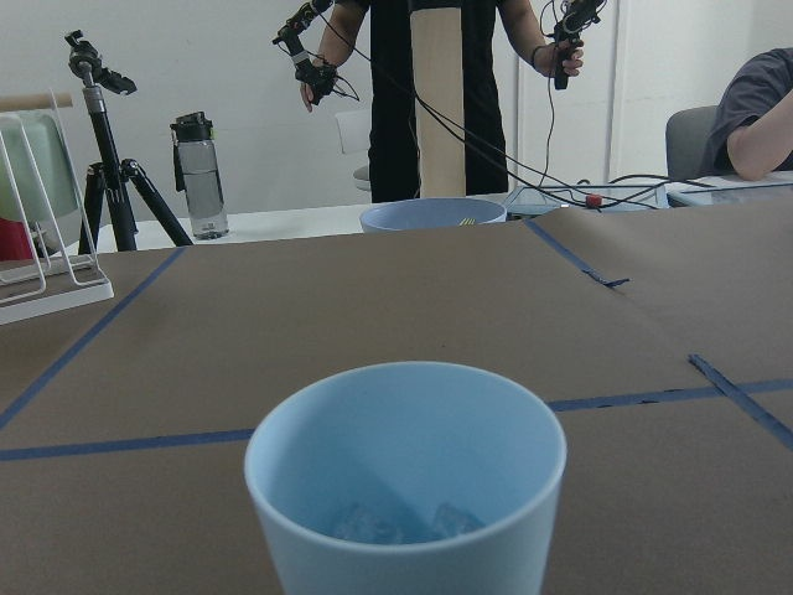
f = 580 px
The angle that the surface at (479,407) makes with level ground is 79 deg.
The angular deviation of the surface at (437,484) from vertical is 16 deg.
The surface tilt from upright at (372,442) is 15 deg.
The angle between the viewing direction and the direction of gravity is 69 deg.
